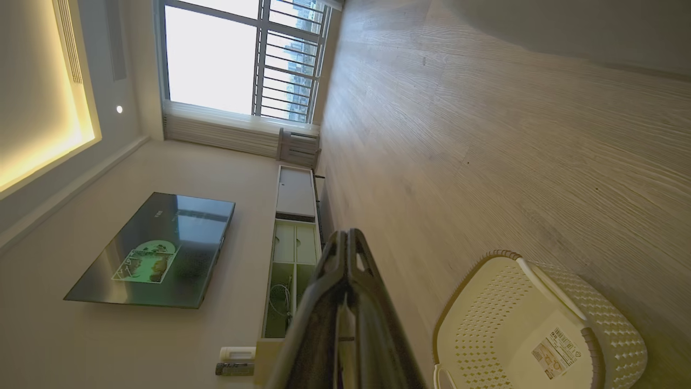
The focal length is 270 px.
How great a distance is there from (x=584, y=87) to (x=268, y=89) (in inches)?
169.28

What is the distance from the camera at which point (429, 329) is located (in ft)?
2.738

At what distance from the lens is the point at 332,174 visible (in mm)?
2694

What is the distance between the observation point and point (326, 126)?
334.0cm

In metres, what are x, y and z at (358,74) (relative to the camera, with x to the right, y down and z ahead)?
(0.105, -0.973, 2.135)

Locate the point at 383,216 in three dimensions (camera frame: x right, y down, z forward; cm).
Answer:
(18.7, 10.1, 130.2)

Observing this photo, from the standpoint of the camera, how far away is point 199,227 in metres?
2.250

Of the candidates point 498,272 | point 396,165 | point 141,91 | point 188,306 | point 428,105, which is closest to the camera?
point 498,272

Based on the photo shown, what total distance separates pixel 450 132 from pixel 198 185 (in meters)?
2.947

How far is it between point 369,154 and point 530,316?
123.0cm

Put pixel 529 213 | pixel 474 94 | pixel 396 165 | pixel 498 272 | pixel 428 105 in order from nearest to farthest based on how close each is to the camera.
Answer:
pixel 498 272 < pixel 529 213 < pixel 474 94 < pixel 428 105 < pixel 396 165

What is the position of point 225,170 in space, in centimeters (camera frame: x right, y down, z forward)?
(-151.8, -31.6, 340.8)

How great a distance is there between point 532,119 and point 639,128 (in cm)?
19.8

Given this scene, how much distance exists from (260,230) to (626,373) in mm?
2501

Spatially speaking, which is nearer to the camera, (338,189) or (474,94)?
(474,94)

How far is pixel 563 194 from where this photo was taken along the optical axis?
481mm

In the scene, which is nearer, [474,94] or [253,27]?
[474,94]

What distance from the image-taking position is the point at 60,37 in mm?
2493

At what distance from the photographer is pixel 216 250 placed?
2060 millimetres

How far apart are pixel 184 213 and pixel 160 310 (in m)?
0.936

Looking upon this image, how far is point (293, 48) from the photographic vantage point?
3.906m

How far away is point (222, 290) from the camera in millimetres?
1887
